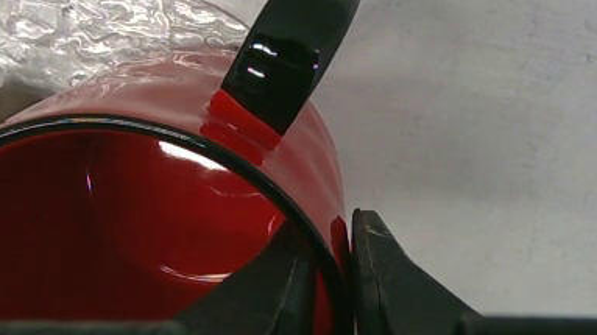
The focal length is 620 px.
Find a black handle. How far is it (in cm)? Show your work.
Location: (293, 39)
Opposite edges: (256, 22), (328, 62)
Size in the image = sqrt((328 - 256)^2 + (62 - 22)^2) = 82 px
Real size: about 1.4 cm
Depth = focal length * real size / size in the image = 620 * 1.4 / 82 = 10.6 cm
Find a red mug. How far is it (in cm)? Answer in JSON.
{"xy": [134, 187], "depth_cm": 18.8}
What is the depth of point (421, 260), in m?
0.215
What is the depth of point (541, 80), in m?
0.192
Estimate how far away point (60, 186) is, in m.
0.169
